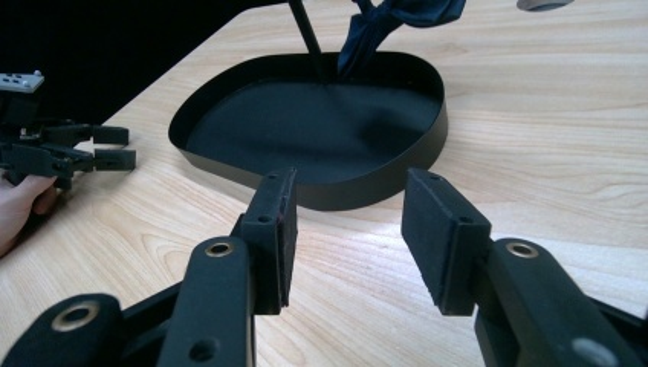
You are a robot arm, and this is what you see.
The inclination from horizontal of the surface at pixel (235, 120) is 1°.
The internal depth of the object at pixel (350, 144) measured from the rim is 2.7 centimeters.
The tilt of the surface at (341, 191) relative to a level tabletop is 87°.
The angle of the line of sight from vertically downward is 47°.
